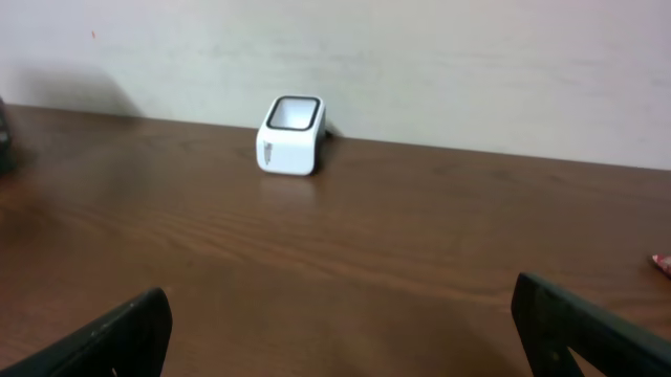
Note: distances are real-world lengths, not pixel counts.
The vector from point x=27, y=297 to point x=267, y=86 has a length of 46.4 cm.
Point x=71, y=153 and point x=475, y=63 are 69.0 cm apart.
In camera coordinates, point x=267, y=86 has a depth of 63.5 cm.
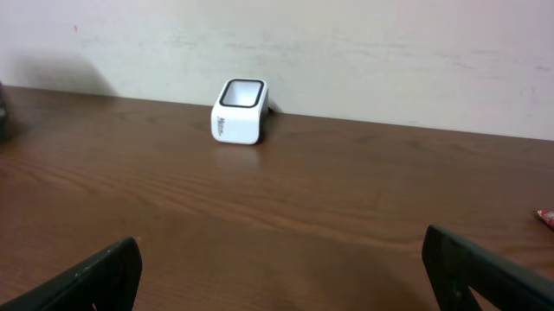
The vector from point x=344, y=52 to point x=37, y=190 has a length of 55.8 cm.
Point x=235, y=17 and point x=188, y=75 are 18.0 cm apart.
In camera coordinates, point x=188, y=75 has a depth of 66.2 cm.
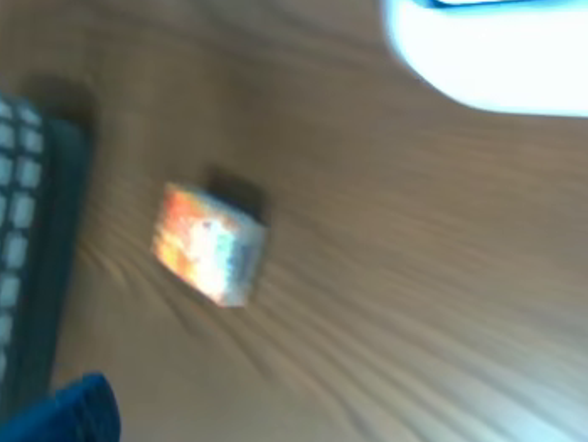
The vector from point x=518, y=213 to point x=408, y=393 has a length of 10.9 cm.
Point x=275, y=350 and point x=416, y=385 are 10.6 cm apart.
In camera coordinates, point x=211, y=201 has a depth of 37.2 cm.
